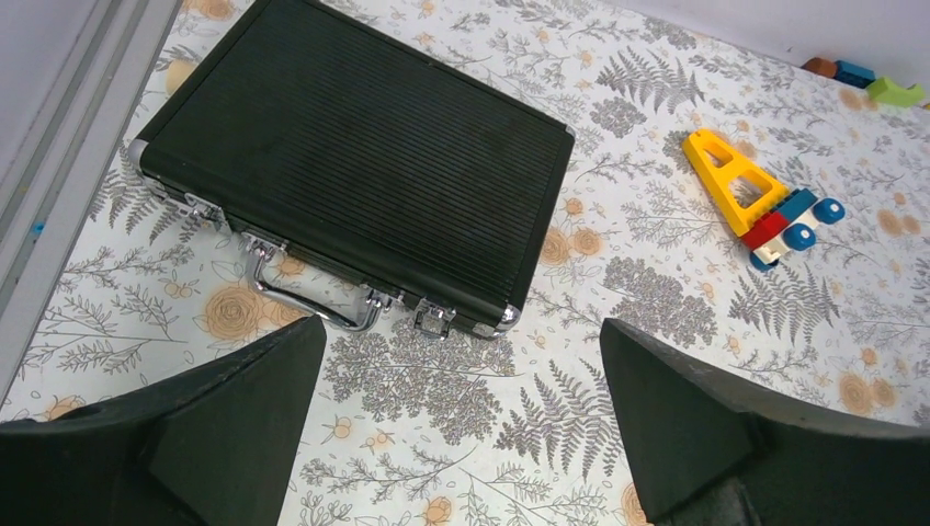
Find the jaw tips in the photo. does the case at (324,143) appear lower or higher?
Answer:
higher
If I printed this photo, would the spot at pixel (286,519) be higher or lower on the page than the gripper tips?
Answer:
lower
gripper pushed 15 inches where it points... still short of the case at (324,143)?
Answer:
nope
